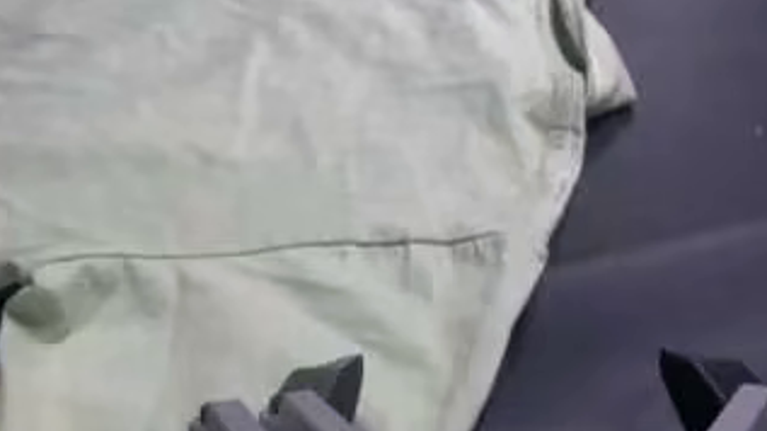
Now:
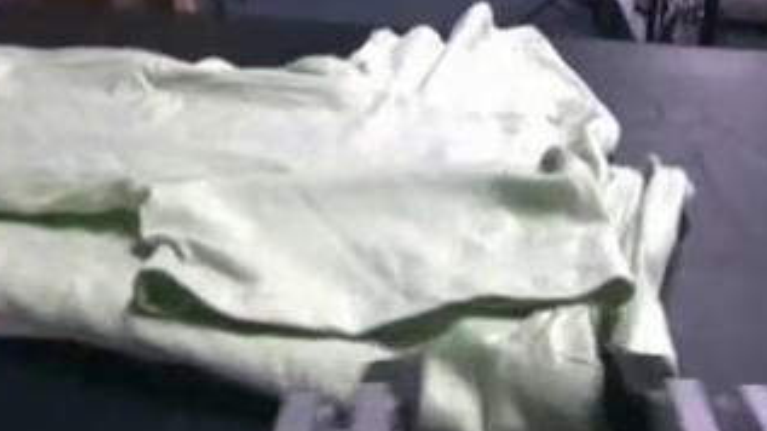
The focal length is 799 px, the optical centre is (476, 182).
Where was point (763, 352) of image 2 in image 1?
[658, 81]
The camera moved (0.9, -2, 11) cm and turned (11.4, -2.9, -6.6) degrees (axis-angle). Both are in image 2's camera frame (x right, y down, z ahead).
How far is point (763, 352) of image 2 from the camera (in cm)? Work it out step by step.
Match in image 1: (658, 81)
Lens distortion: small
Corrected for the turn = (658, 81) rotated by (-11.4, 2.9, 6.6) degrees = (702, 264)
Shift in y = 264 - 352 = -88 px
Pixels from centre = 264 - 182 = 82 px
Depth = (focal length * move down - pixels from centre * move ahead) / shift = (799 * (-2) - 82 * 11) / (-88) = (-1598 - 902) / (-88) = -2500 / (-88) = 28.4 cm
